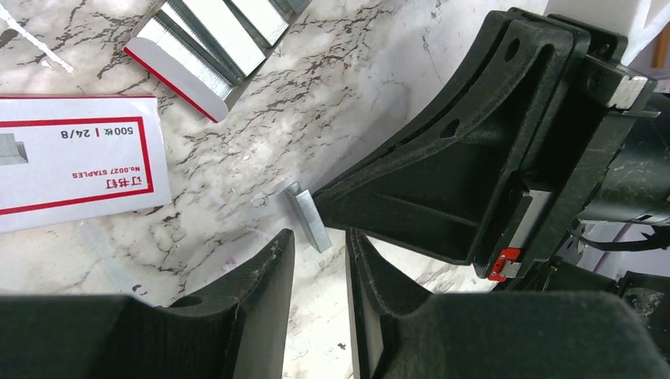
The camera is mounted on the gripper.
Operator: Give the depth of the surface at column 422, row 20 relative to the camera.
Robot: Approximately 0.195 metres
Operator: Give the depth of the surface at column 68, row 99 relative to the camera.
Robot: Approximately 0.103 metres
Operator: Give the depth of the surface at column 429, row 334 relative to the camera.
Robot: Approximately 0.039 metres
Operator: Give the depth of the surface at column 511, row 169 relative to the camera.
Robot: Approximately 0.127 metres
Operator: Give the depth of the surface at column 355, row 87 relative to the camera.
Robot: Approximately 0.178 metres
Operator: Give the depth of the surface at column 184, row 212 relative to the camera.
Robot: Approximately 0.142 metres
